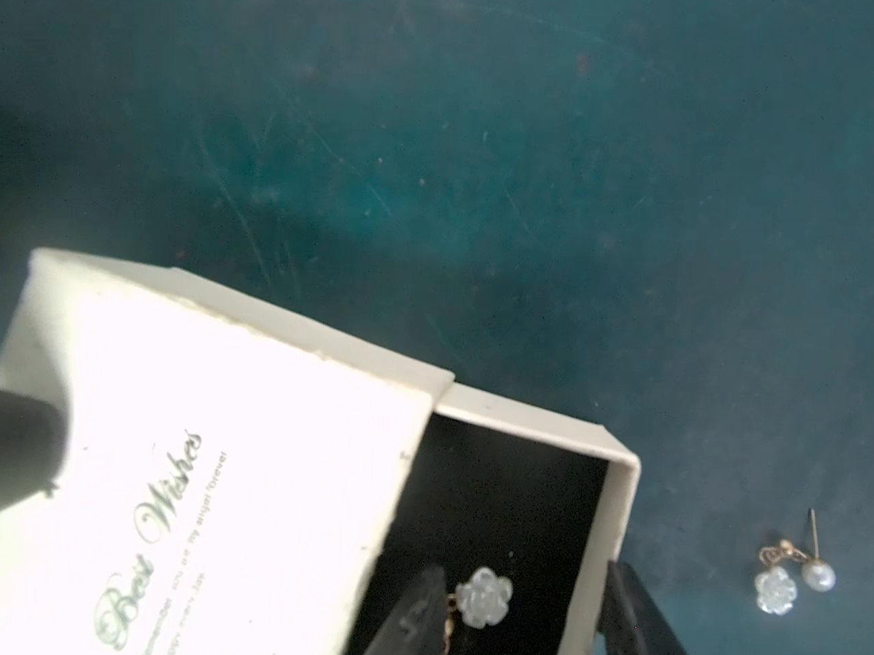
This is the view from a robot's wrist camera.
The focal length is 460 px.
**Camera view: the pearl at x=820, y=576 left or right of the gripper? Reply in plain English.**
Measured against the claw, the pearl at x=820, y=576 lies right.

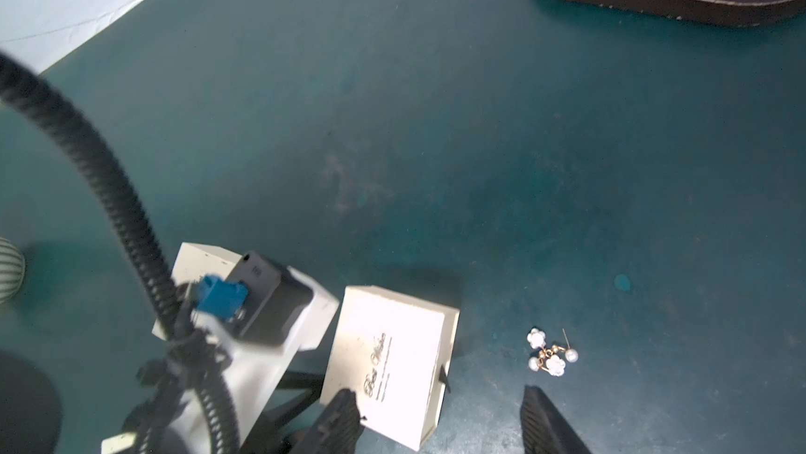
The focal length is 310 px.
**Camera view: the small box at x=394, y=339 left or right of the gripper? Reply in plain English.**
Measured against the claw, the small box at x=394, y=339 lies left.

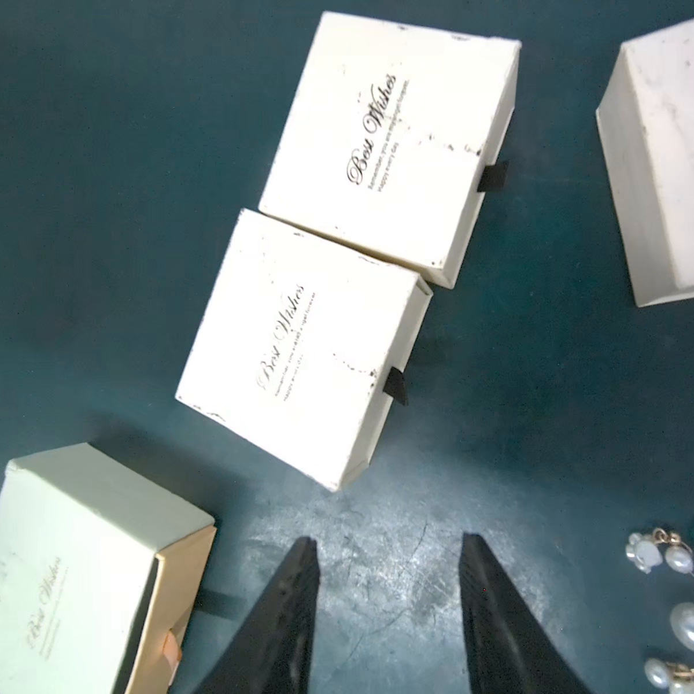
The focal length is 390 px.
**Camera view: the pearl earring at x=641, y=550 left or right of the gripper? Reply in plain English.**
Measured against the claw, the pearl earring at x=641, y=550 lies right.

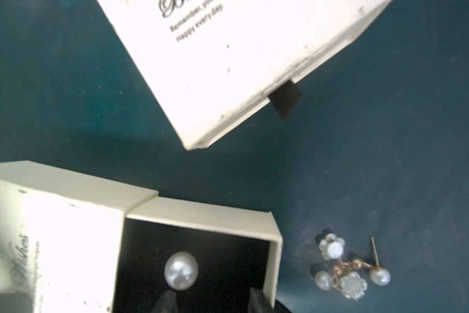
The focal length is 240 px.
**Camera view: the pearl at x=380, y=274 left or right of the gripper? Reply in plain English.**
Measured against the claw, the pearl at x=380, y=274 lies right.

